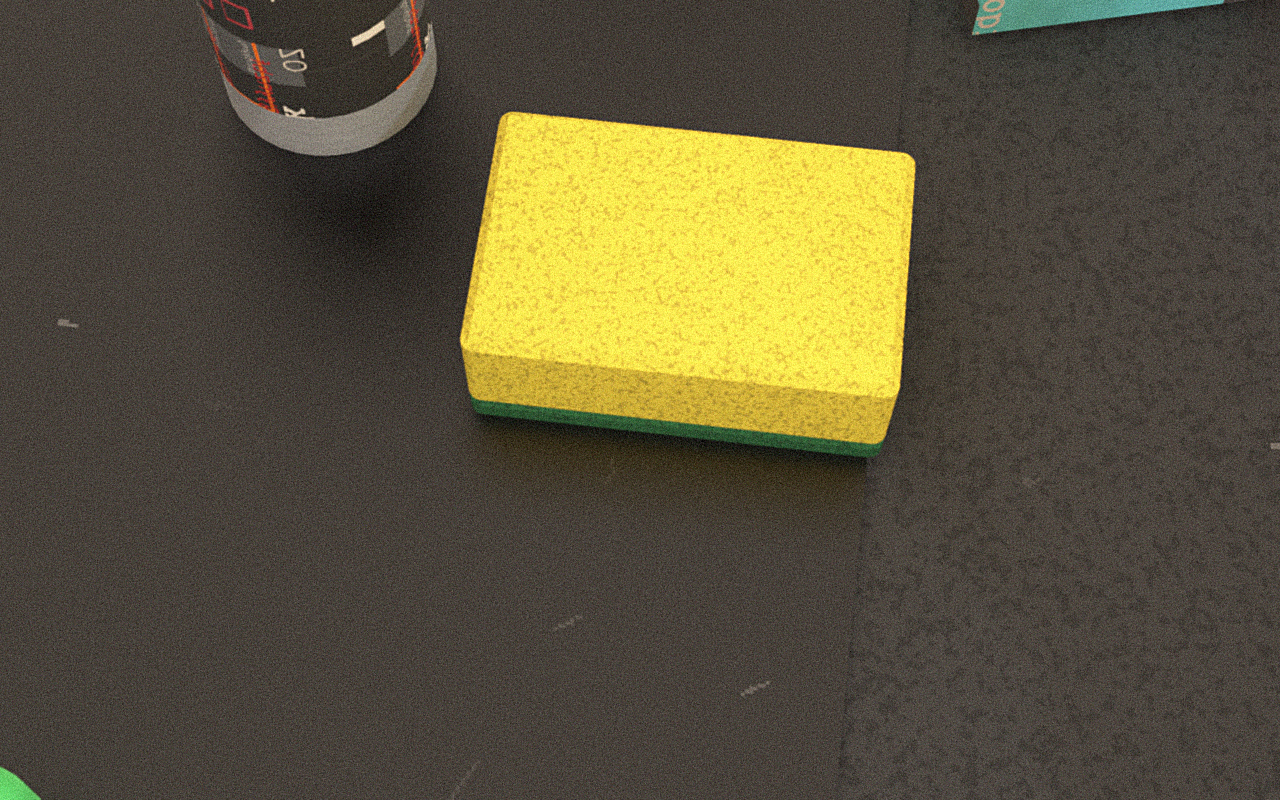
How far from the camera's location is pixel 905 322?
415mm

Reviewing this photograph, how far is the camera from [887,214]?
0.387 m

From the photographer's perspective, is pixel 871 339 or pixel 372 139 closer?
pixel 871 339

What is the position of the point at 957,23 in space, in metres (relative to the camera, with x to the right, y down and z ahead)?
(0.074, -0.088, 0.449)

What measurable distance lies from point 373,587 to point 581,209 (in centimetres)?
8.7

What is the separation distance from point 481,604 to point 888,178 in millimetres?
120

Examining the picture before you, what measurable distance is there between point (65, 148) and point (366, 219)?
0.071 meters

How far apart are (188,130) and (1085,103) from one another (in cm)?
20.5

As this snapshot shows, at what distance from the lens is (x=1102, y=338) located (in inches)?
16.30

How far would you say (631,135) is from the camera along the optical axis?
395mm

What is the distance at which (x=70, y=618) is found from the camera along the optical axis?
384 mm

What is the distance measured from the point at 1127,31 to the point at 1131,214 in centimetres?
5.0

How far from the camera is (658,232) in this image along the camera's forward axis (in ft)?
1.265

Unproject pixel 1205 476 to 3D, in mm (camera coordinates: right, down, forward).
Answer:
(118, 16, 400)

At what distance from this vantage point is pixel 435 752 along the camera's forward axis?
373 mm

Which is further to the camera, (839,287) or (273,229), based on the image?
(273,229)

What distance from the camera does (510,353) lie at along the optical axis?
0.376m

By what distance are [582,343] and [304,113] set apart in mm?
90

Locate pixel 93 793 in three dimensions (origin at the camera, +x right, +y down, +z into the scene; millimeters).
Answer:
(-105, 76, 369)

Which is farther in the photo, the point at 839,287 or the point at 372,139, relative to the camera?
the point at 372,139

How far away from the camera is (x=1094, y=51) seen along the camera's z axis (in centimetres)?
44.6
